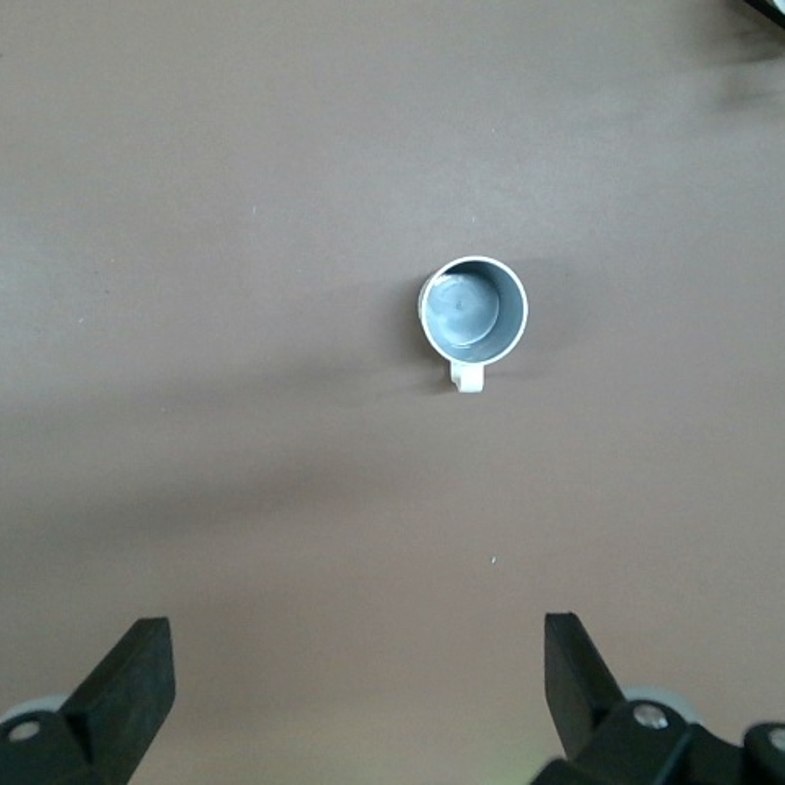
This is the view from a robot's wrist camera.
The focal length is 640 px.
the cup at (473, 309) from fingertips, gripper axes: right by 7.9 cm, up by 8.9 cm, forward by 42.8 cm
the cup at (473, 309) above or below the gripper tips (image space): above
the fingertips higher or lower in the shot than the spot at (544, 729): higher
